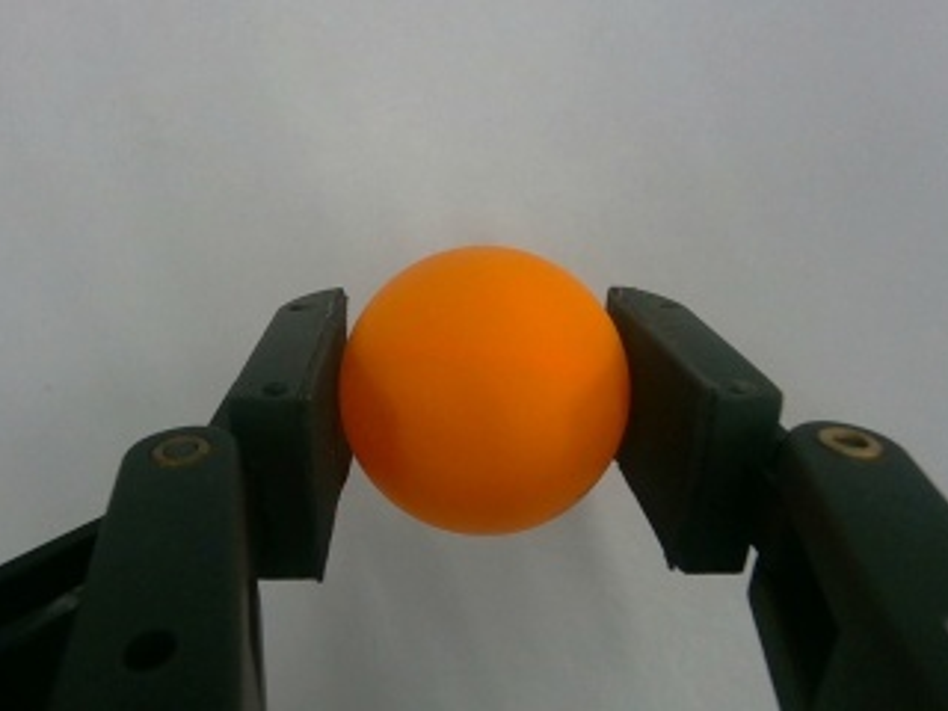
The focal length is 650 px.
[INFO] the smooth orange ball - width (centimeters): 4
[INFO] depth of the smooth orange ball (centimeters): 9
